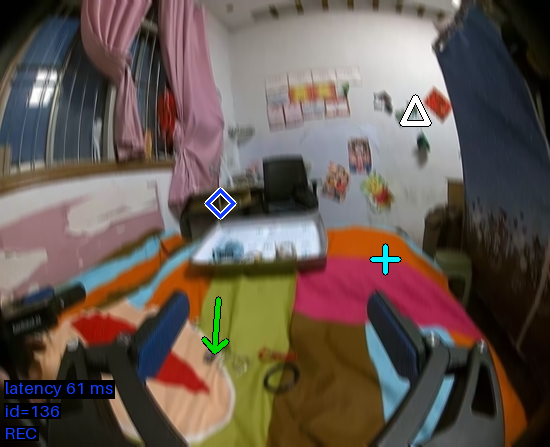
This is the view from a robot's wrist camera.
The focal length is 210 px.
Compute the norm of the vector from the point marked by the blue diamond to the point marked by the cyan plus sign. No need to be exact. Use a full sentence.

The distance of the point marked by the blue diamond from the point marked by the cyan plus sign is about 46 inches.

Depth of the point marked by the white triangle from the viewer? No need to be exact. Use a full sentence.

Measured from the camera, the point marked by the white triangle is 66 inches away.

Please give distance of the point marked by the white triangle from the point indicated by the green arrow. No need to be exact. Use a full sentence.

Going straight from the point marked by the white triangle to the point indicated by the green arrow covers 105 inches.

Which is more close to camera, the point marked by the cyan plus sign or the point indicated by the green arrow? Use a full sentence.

For the point marked by the cyan plus sign versus the point indicated by the green arrow, closer to the camera is the point indicated by the green arrow.

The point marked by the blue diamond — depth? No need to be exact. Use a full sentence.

The depth at the point marked by the blue diamond is 55 inches.

